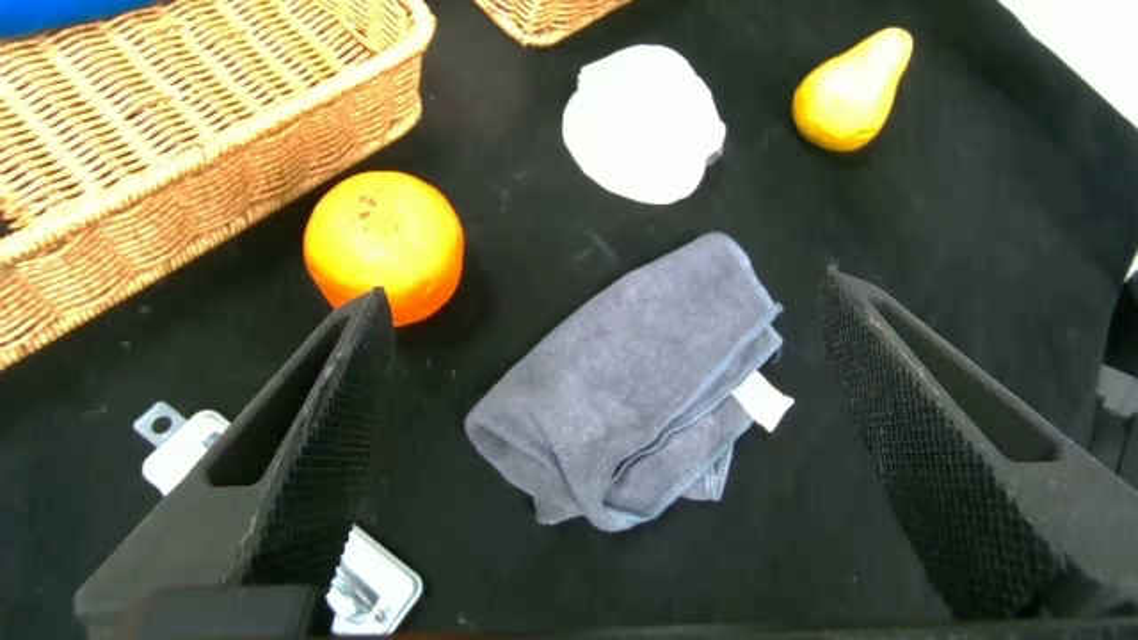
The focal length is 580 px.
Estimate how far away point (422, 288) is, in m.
0.253
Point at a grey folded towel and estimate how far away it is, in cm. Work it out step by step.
Position in the image: (633, 400)
Edge pixels: (576, 311), (725, 484)
Size in the image = sqrt((725 - 576)^2 + (484 - 311)^2) = 228 px
Actual size ≈ 11.9 cm
Distance = focal length * actual size / size in the image = 580 * 11.9 / 228 = 30.3 cm
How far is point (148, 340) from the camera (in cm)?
26.1
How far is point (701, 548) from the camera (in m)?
0.295
